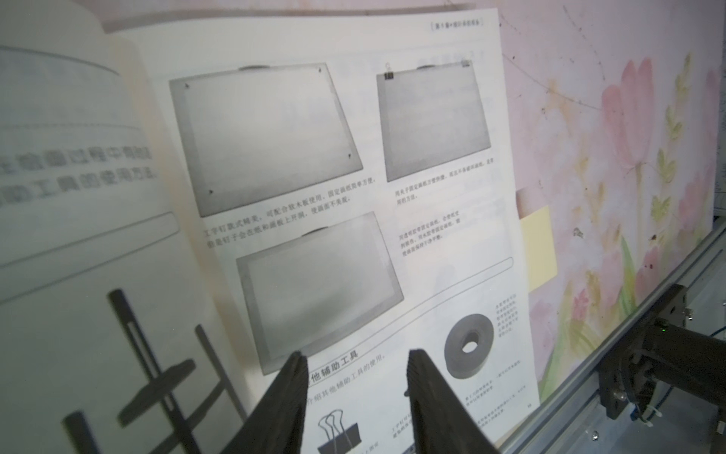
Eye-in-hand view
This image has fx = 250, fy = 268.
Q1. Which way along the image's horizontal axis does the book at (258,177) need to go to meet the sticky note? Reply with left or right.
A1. Right.

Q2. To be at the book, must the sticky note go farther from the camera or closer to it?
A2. Closer.

